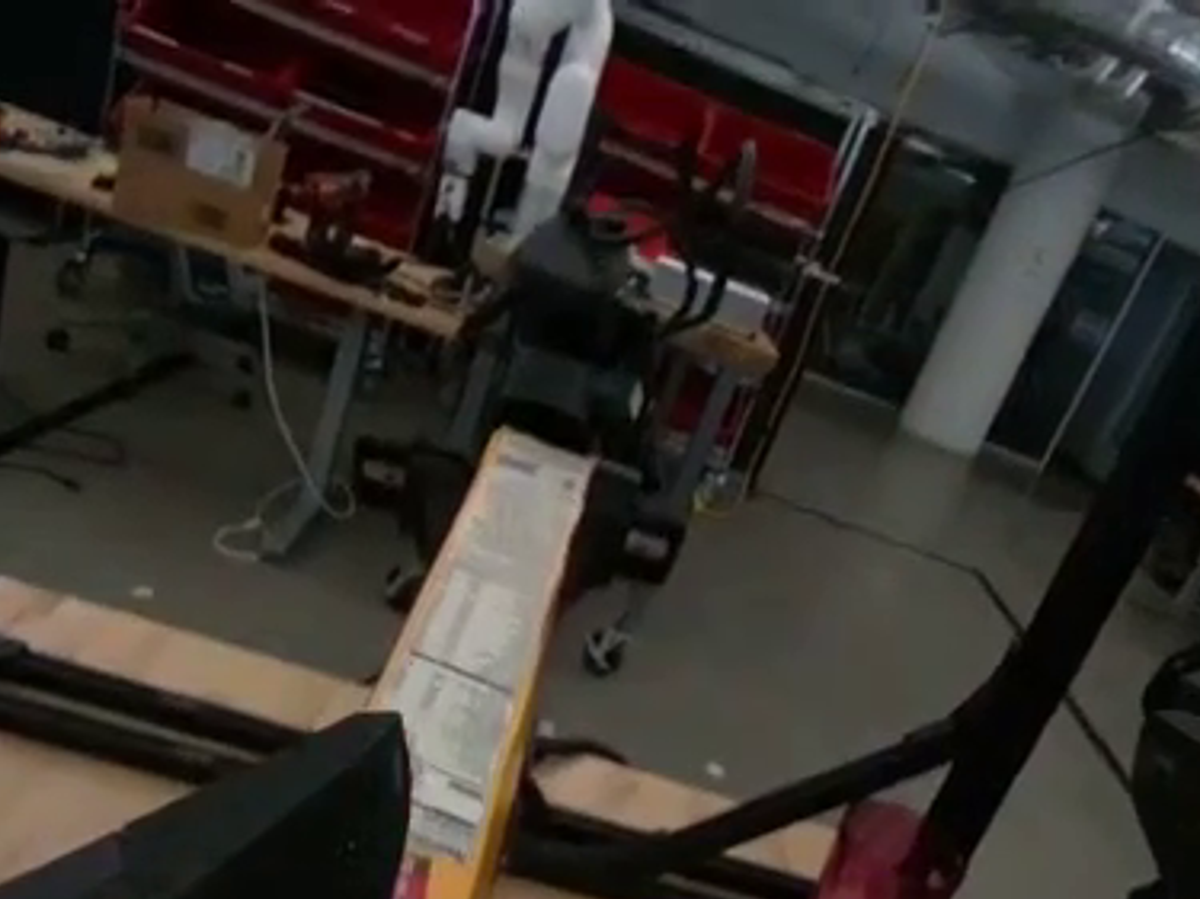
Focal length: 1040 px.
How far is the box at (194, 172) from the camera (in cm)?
233.3
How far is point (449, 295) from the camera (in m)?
2.71
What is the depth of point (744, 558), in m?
4.12
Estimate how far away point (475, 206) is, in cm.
248.4
